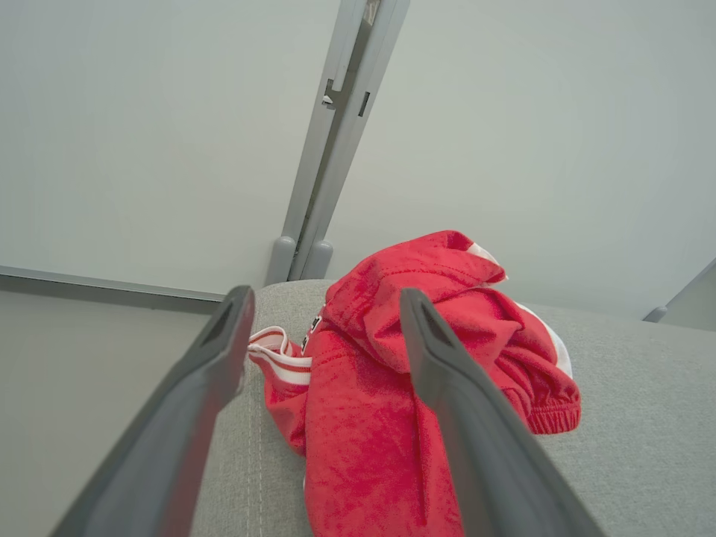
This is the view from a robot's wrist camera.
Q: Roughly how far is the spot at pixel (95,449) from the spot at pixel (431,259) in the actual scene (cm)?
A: 57.1 centimetres
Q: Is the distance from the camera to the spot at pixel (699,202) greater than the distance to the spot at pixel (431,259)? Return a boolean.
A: true
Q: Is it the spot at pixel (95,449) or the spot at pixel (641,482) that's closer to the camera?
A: the spot at pixel (641,482)
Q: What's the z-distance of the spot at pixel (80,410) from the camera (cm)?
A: 50.8 centimetres
